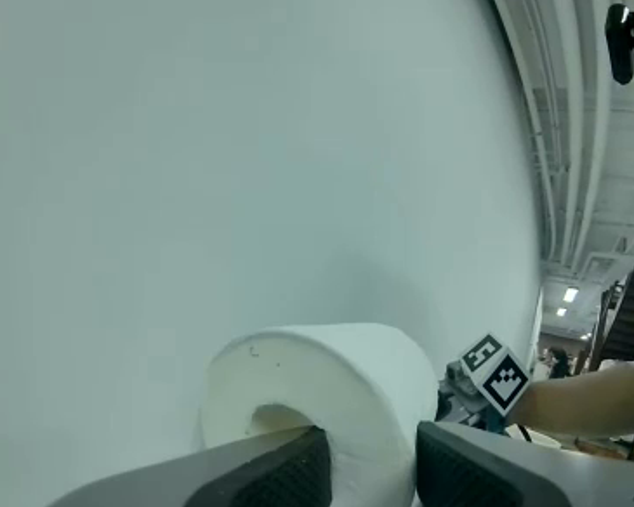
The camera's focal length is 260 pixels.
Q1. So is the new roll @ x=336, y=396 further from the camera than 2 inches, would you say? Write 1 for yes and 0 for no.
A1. 1

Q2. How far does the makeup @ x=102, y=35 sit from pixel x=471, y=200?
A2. Not in this picture.

